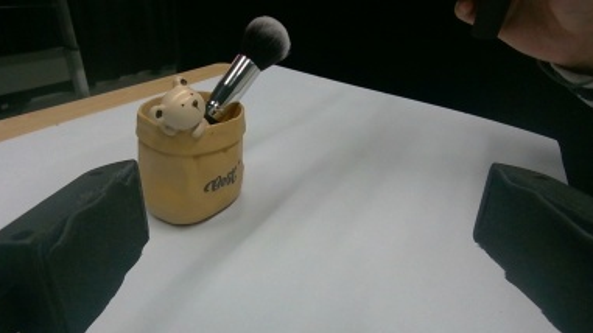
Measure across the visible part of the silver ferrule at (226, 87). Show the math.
Real size ≈ 1.9 cm
Endpoints: (218, 82), (240, 97)
Size in pixels = √((240 - 218)² + (97 - 82)²) = 27 px
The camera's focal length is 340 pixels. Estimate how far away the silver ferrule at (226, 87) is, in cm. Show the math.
Depth = focal length · real size / size in pixels = 340 · 1.9 / 27 = 23.9 cm
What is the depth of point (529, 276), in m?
0.072
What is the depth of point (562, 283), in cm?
6.5
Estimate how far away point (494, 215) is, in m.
0.080
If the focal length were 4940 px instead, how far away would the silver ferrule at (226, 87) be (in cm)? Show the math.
Depth = focal length · real size / size in pixels = 4940 · 1.9 / 27 = 347.6 cm
